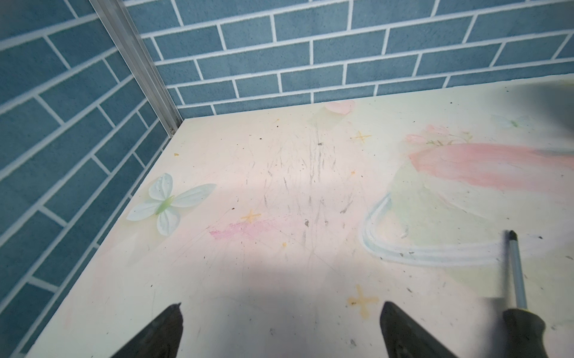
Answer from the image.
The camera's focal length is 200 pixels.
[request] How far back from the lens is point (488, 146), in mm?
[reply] 249 mm.
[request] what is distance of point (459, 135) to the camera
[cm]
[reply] 26.9 cm.
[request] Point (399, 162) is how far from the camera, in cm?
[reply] 25.1 cm.
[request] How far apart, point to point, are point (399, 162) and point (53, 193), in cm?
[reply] 43.4 cm.
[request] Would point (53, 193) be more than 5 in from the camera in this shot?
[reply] Yes.
